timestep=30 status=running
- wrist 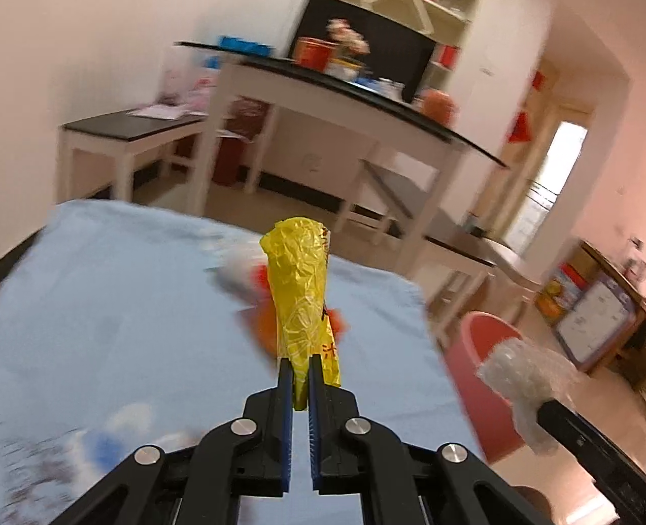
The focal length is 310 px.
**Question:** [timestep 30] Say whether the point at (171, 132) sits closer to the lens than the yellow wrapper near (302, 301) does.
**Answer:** no

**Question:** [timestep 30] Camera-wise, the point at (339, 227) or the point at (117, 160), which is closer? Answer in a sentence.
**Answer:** In the depth comparison of the point at (339, 227) and the point at (117, 160), the closer one is the point at (117, 160).

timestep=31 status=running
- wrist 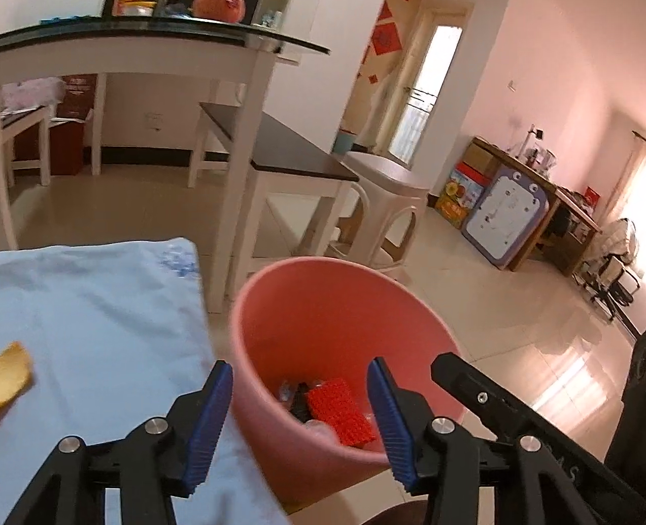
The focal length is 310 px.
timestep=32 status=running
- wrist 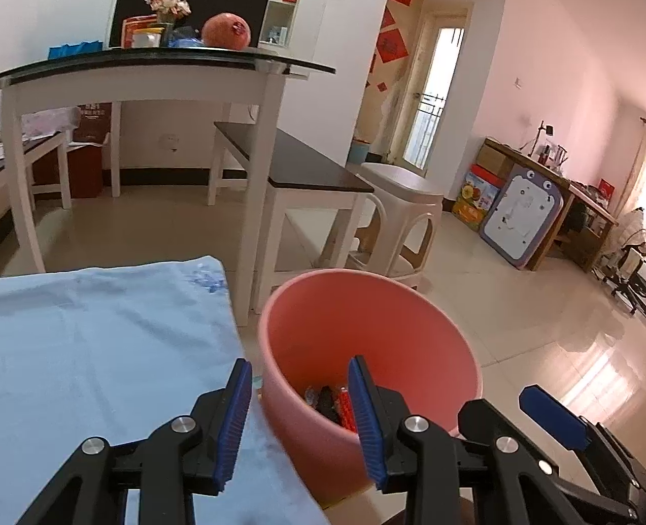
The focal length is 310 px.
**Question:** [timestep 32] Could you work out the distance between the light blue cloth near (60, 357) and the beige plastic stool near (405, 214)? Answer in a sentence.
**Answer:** The vector from the light blue cloth near (60, 357) to the beige plastic stool near (405, 214) has a length of 1.0 m.

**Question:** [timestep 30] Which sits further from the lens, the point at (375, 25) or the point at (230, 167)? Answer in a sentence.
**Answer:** Looking at the point at (230, 167) and the point at (375, 25), the one further back is the point at (230, 167).

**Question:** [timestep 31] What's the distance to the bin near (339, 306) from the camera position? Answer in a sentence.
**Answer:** From where the picture was taken, the bin near (339, 306) is about 0.4 m away.

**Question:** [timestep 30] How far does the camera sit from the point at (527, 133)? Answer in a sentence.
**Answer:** The camera is separated from the point at (527, 133) by 2.7 m.

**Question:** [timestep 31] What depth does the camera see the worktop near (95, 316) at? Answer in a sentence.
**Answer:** Measured from the camera, the worktop near (95, 316) is 0.2 m away.

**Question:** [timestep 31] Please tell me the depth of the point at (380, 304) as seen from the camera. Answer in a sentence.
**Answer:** Relative to the camera, the point at (380, 304) sits at a depth of 0.3 m.

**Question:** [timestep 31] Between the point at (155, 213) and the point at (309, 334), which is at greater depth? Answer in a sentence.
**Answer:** Of the point at (155, 213) and the point at (309, 334), the one sitting further away is the point at (155, 213).

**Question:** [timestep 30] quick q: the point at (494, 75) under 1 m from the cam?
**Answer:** no

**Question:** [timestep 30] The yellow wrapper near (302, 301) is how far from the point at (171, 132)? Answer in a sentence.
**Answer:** The estimated distance from the yellow wrapper near (302, 301) to the point at (171, 132) is 1.1 m.

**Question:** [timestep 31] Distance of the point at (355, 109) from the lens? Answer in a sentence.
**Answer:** The distance between the lens and the point at (355, 109) is 3.0 m.

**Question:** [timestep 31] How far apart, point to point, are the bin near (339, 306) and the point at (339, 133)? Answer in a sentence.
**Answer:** The distance separating the bin near (339, 306) and the point at (339, 133) is roughly 3.0 m.

